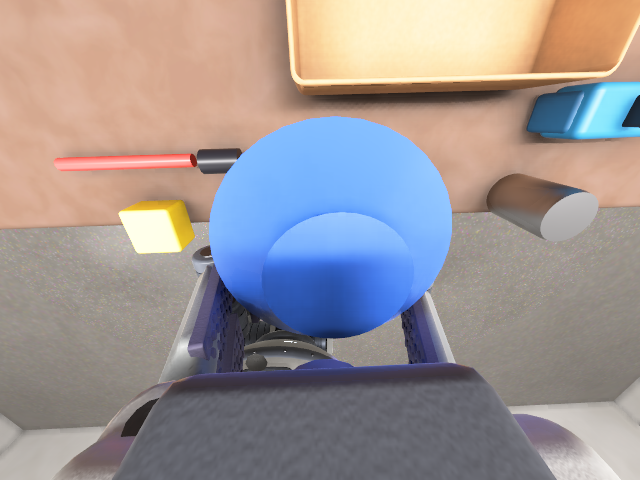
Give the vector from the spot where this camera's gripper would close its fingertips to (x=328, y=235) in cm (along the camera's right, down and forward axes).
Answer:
(0.3, -0.8, -8.6)

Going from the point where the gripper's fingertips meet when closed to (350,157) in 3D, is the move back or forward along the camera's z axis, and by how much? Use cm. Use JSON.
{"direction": "back", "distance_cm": 8.2}

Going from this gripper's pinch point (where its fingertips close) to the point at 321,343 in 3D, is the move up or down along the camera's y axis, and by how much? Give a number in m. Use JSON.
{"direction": "down", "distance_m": 0.254}

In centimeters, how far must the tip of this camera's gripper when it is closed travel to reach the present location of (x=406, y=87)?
18.6

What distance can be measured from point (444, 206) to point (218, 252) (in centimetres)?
6.3

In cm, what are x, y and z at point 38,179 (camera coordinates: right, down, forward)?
(-36.2, -7.8, 29.1)

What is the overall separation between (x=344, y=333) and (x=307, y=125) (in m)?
0.052

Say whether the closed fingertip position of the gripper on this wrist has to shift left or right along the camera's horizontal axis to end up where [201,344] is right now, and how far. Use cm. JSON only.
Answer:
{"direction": "left", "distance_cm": 2.7}

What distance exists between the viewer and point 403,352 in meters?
1.738

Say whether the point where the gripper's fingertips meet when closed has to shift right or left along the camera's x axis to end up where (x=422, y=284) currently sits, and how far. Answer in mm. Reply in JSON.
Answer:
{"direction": "right", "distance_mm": 32}

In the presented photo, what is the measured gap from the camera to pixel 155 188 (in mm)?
301

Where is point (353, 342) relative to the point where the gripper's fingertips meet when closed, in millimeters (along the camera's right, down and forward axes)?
(248, 748, 1533)

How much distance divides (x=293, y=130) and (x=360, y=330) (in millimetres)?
52

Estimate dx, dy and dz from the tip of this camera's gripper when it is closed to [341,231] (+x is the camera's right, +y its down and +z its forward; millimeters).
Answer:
(6, -9, -86)

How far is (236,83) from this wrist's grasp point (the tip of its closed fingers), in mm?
233

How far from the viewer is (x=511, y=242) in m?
1.299

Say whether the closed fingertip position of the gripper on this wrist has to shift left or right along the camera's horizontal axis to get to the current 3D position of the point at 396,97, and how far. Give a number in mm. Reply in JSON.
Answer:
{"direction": "right", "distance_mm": 90}

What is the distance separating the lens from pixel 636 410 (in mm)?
2028

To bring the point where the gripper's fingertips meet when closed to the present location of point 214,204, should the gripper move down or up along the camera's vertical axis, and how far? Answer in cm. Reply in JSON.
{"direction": "up", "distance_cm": 1.7}

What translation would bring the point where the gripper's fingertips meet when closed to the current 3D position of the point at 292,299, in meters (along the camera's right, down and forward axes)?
(-0.005, 0.007, -0.079)
